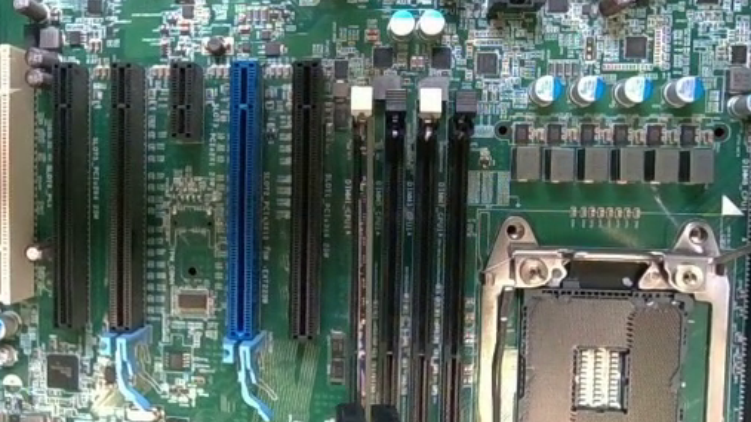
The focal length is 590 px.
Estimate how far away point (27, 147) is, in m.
0.200
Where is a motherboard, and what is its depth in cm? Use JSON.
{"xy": [277, 181], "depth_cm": 19.7}
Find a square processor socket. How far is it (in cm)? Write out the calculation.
Location: (603, 351)
Endpoints: (521, 376), (678, 383)
Size in the image = sqrt((678 - 521)^2 + (383 - 376)^2) = 157 px
True size ≈ 4.9 cm
Depth = focal length * true size / size in the image = 590 * 4.9 / 157 = 18.4 cm
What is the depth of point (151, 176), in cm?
20.1
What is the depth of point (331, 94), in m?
0.194
